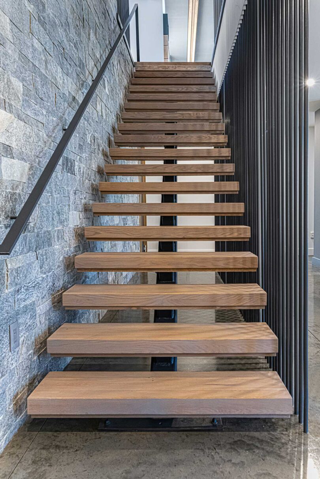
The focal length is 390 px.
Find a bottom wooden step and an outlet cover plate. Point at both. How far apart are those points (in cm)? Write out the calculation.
Bottom wooden step: pixel (160, 396), depth ≈ 153.1 cm
Outlet cover plate: pixel (14, 336), depth ≈ 158.8 cm
Offset across the image ≈ 63.1 cm
Depth offset = 158.8 − 153.1 = 5.7 cm
Total distance = √(offset across the image² + depth offset²) = √(63.1² + 5.7²) = 63.4 cm
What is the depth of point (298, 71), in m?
1.620
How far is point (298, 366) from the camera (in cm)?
163.4
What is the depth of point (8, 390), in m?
1.556
